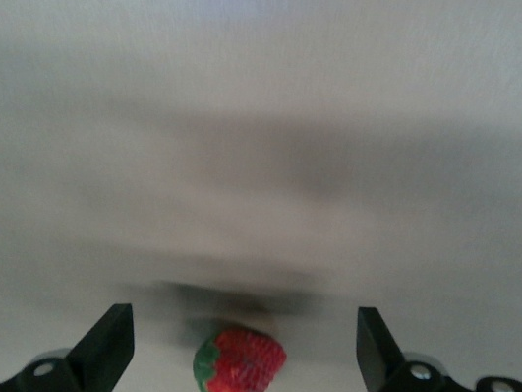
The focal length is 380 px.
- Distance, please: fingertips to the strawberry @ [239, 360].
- 1.9 cm.
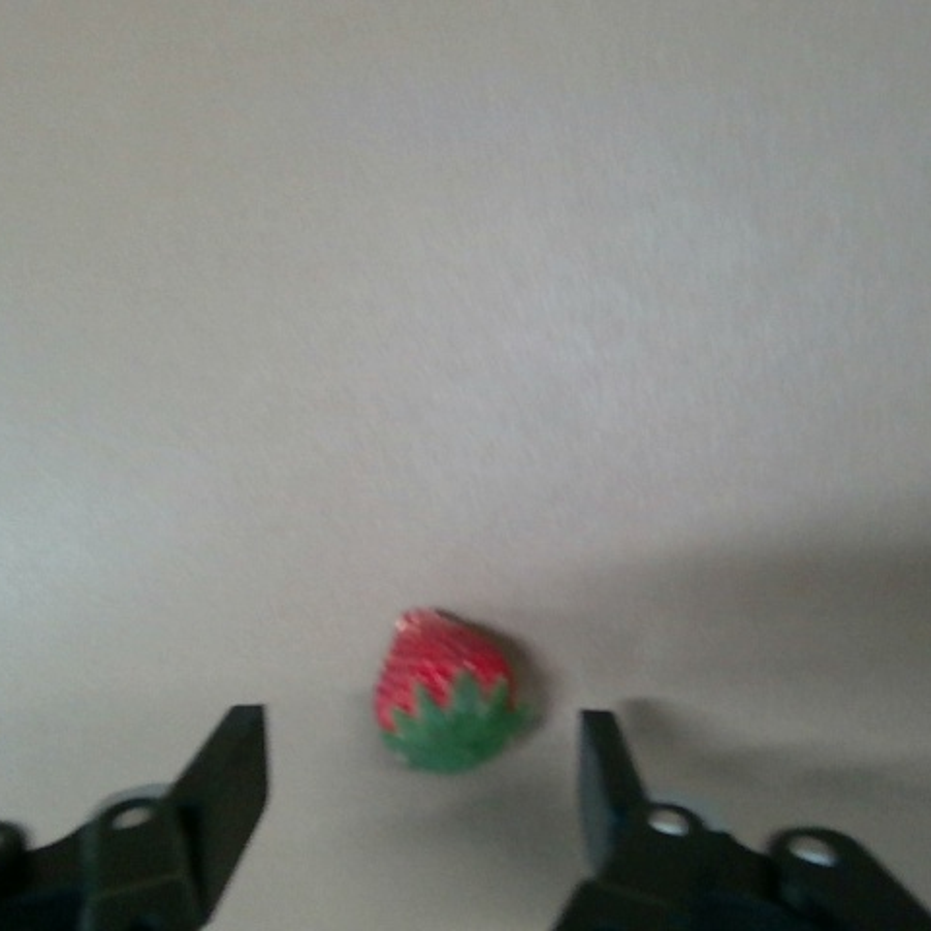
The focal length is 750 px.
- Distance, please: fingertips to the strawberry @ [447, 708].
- 1.1 cm.
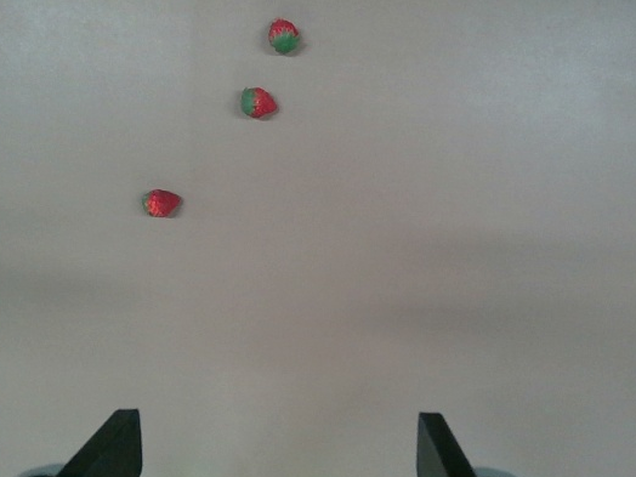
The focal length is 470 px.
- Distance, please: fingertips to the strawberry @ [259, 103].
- 40.7 cm.
